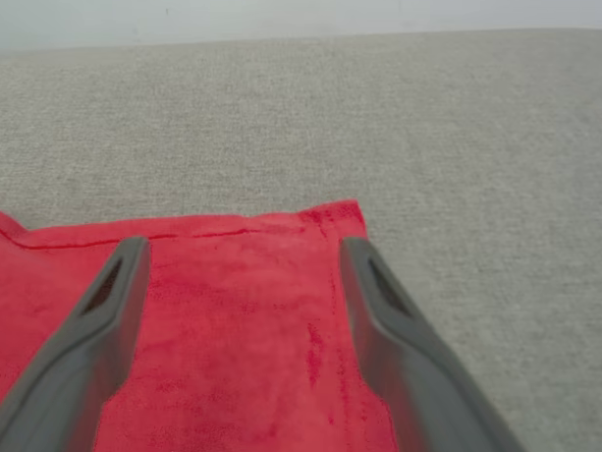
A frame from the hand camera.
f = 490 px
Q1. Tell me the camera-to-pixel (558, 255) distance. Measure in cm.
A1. 18.9 centimetres

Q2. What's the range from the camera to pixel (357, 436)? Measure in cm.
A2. 13.4 centimetres

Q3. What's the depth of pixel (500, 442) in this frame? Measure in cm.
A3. 7.0 centimetres

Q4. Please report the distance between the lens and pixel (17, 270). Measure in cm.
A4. 15.9 centimetres

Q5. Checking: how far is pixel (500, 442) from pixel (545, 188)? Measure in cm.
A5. 17.1 centimetres

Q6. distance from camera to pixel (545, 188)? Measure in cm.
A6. 21.6 centimetres

